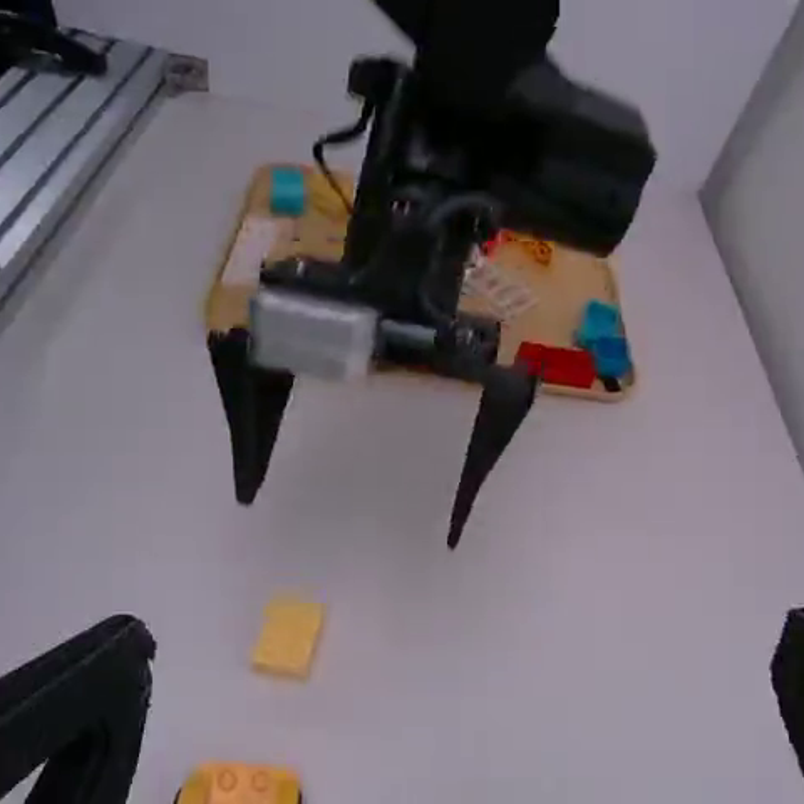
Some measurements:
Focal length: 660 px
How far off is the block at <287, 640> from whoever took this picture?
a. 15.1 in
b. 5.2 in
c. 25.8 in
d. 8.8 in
a.
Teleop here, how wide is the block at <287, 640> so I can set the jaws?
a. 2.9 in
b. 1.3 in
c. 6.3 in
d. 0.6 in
b.
